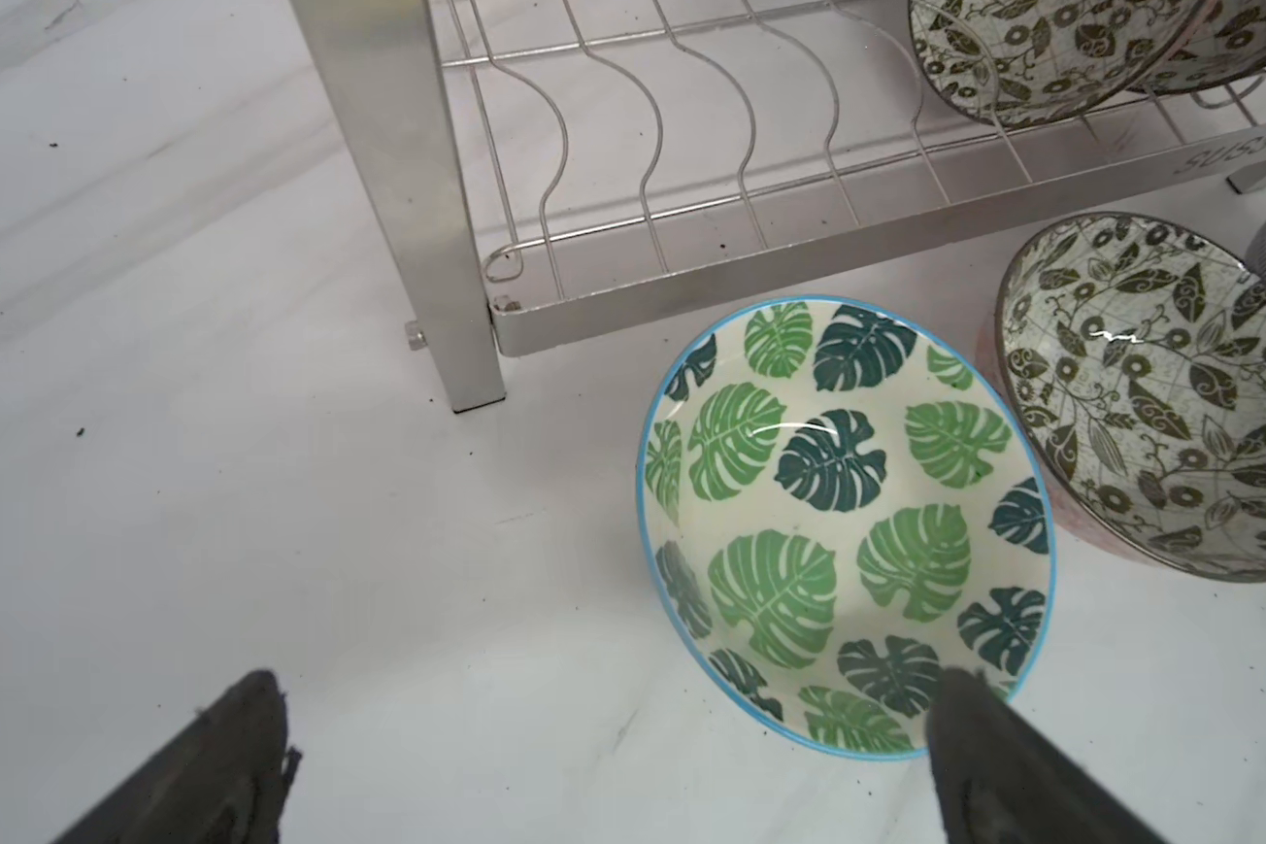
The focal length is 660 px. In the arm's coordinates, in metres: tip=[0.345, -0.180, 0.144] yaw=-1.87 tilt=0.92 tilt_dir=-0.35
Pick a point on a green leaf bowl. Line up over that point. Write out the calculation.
Green leaf bowl: pixel (848, 527)
Going straight down, the gripper lands at: (574, 693)
Error right in the picture ~ 0.096 m
Error up in the picture ~ 0.048 m
Picture right, in the arm's axes = (cos(yaw), sin(yaw)) = (cos(-1.87), sin(-1.87)) = (-0.295, -0.956)
Picture up, in the arm's axes = (-sin(yaw), cos(yaw)) = (0.956, -0.295)
Move = error right * picture right + error up * picture up = 0.096 * (-0.295, -0.956) + 0.048 * (0.956, -0.295) = (0.018, -0.106) m
Target = tip + move = (0.345, -0.180) + (0.018, -0.106) = (0.363, -0.286) m
Length of the move = sqrt(0.018**2 + (-0.106)**2) = 0.108 m
Lined up before moving (within 0.02 m)? 0.108 >= 0.02, so no
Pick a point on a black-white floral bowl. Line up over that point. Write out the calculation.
Black-white floral bowl: pixel (1180, 396)
Going straight down, the gripper lands at: (574, 693)
Error right in the picture ~ 0.231 m
Error up in the picture ~ 0.093 m
Picture right, in the arm's axes = (cos(yaw), sin(yaw)) = (cos(-1.87), sin(-1.87)) = (-0.295, -0.956)
Picture up, in the arm's axes = (-sin(yaw), cos(yaw)) = (0.956, -0.295)
Move = error right * picture right + error up * picture up = 0.231 * (-0.295, -0.956) + 0.093 * (0.956, -0.295) = (0.021, -0.248) m
Target = tip + move = (0.345, -0.180) + (0.021, -0.248) = (0.366, -0.428) m
Length of the move = sqrt(0.021**2 + (-0.248)**2) = 0.249 m
Lined up before moving (within 0.02 m)? 0.249 >= 0.02, so no
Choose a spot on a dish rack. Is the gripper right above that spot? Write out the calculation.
Dish rack: pixel (372, 74)
Going straight down, the gripper lands at: (574, 693)
Error right in the picture ~ -0.040 m
Error up in the picture ~ 0.090 m
Picture right, in the arm's axes = (cos(yaw), sin(yaw)) = (cos(-1.87), sin(-1.87)) = (-0.295, -0.956)
Picture up, in the arm's axes = (-sin(yaw), cos(yaw)) = (0.956, -0.295)
Move = error right * picture right + error up * picture up = -0.040 * (-0.295, -0.956) + 0.090 * (0.956, -0.295) = (0.098, 0.012) m
Target = tip + move = (0.345, -0.180) + (0.098, 0.012) = (0.443, -0.168) m
Length of the move = sqrt(0.098**2 + 0.012**2) = 0.099 m
Lined up (within 0.02 m)? 0.099 >= 0.02, so no
